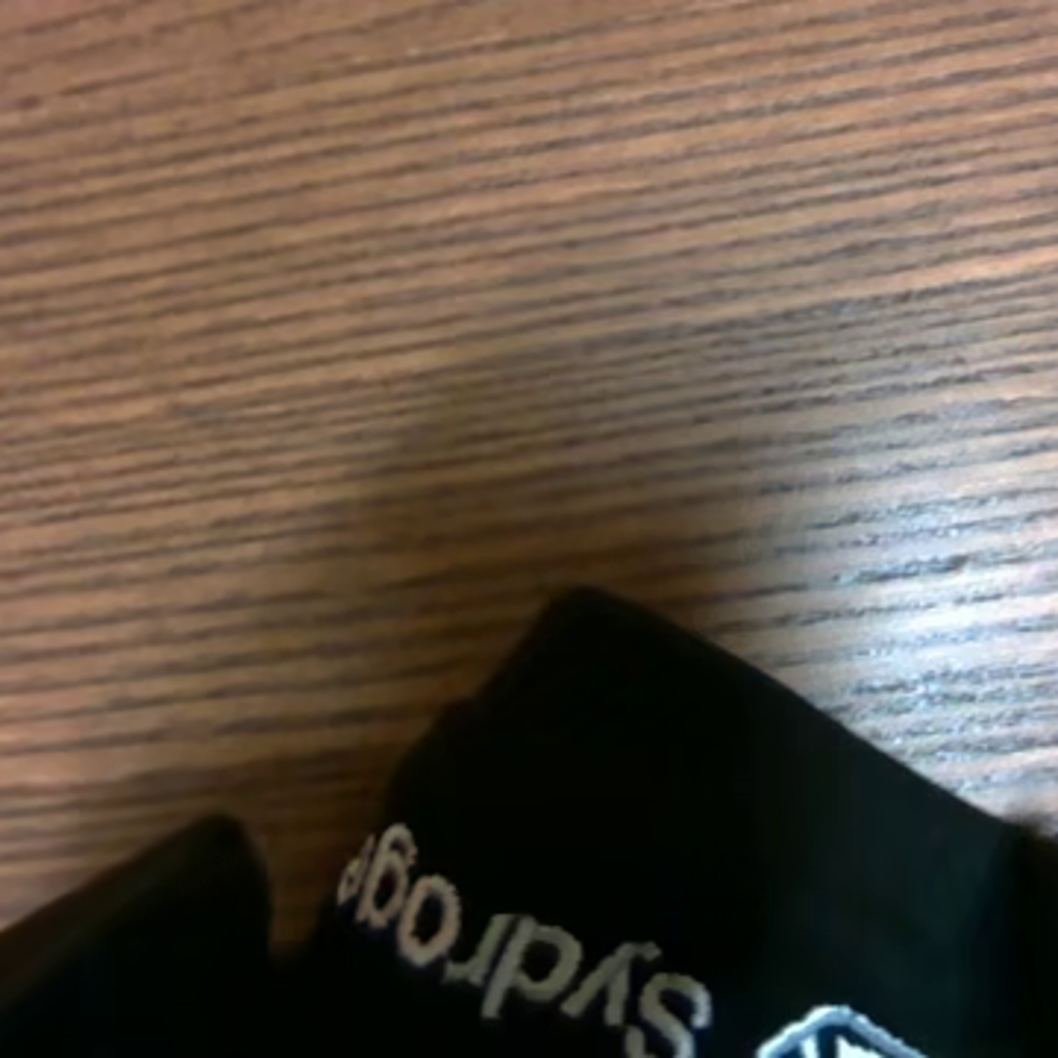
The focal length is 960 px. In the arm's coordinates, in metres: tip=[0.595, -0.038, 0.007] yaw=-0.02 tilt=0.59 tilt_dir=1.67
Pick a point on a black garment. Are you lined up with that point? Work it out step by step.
Black garment: at (659, 880)
Spot straight below the gripper: (636, 869)
Gap right in the image ≈ 0.003 m
Gap up in the image ≈ 0.003 m
Image right, in the arm's axes = (cos(yaw), sin(yaw)) = (cos(-0.02), sin(-0.02)) = (1.000, -0.020)
Image up, in the arm's axes = (-sin(yaw), cos(yaw)) = (0.020, 1.000)
Move = gap right × image right + gap up × image up = 0.003 × (1.000, -0.020) + 0.003 × (0.020, 1.000) = (0.003, 0.003) m
Target = tip + move = (0.595, -0.038) + (0.003, 0.003) = (0.598, -0.035) m
Length of the move = √(0.003² + 0.003²) = 0.004 m
Lined up (within 0.02 m)? 0.004 < 0.02, so yes
